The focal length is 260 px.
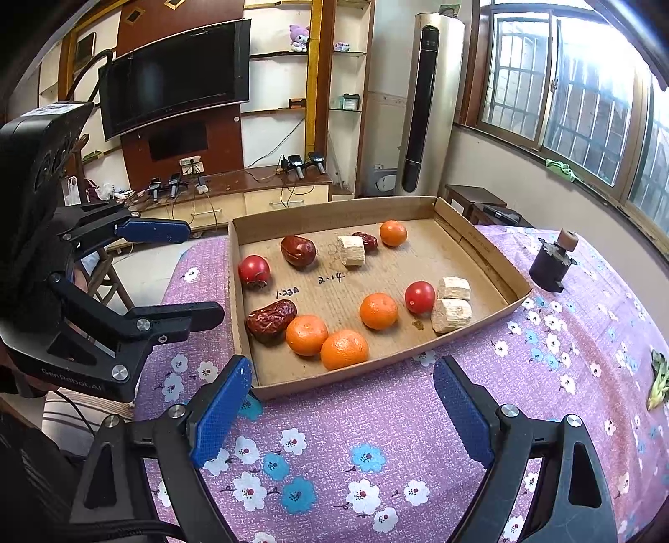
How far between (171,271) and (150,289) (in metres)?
0.19

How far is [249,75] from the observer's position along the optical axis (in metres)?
1.28

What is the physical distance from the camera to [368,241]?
0.29 metres

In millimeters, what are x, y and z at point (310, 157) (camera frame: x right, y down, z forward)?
(-232, -960, 1711)

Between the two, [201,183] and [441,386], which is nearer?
[441,386]

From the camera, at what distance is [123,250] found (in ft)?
4.89

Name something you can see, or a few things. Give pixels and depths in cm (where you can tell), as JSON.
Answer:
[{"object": "green vegetable scrap", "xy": [659, 380]}, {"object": "shallow cardboard tray", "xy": [485, 251], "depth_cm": 29.2}, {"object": "brown knob", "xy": [568, 241]}]

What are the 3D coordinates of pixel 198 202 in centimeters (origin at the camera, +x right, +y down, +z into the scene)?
(-94.2, -56.3, 143.9)

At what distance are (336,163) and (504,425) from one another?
2.14m

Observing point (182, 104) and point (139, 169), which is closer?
point (182, 104)

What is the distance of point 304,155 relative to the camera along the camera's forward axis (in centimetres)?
181.4

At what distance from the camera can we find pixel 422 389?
0.19 metres

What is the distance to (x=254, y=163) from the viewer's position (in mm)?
1810

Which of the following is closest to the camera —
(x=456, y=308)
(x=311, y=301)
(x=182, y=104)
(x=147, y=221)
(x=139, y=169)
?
(x=147, y=221)

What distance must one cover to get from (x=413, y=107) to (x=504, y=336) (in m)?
1.80

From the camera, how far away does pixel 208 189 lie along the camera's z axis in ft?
4.94

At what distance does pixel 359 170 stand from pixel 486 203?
3.386ft

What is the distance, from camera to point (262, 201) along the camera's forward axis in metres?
1.59
